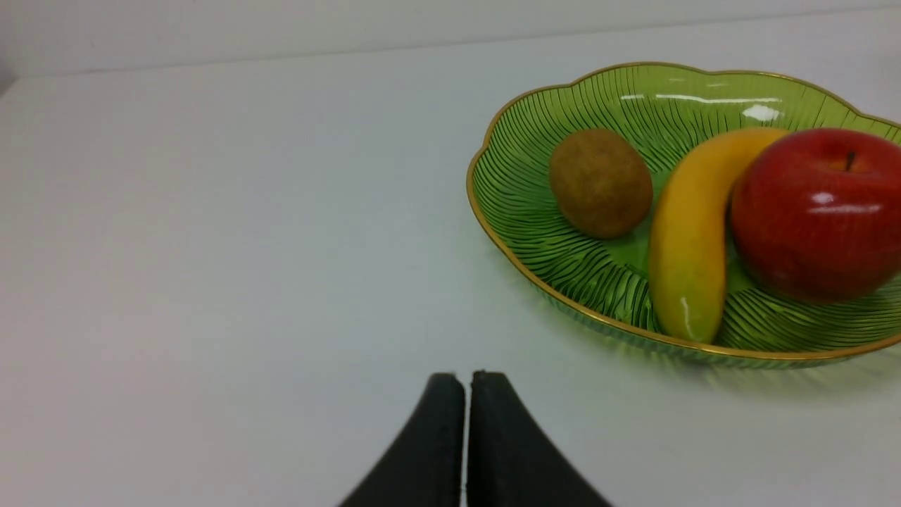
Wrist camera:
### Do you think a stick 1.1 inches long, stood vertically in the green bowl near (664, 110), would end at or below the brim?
Yep.

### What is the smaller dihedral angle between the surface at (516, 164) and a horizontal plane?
51 deg.

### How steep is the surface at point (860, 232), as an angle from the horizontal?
57 deg.

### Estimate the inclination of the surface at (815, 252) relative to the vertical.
16 deg.

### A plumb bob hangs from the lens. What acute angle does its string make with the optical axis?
49 deg.

